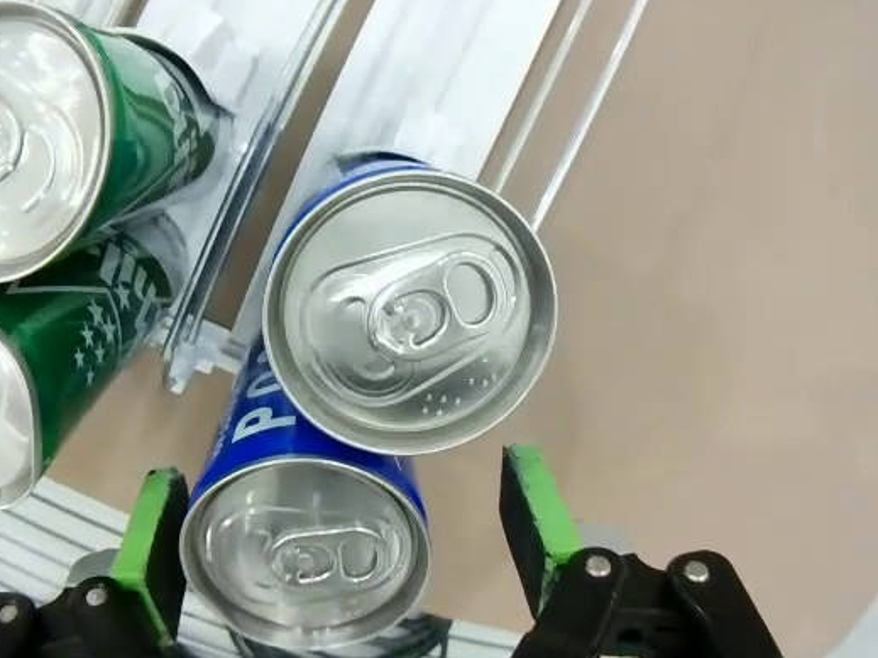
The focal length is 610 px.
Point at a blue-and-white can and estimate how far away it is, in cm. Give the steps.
Pixel: (411, 301)
Endpoints: (272, 264), (546, 358)
Size in the image = √((546 − 272)² + (358 − 264)²) = 290 px
Real size ≈ 5.1 cm
Depth = focal length × real size ÷ size in the image = 610 × 5.1 ÷ 290 = 10.7 cm
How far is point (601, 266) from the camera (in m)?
0.256
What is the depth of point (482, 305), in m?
0.105
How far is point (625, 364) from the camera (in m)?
0.270
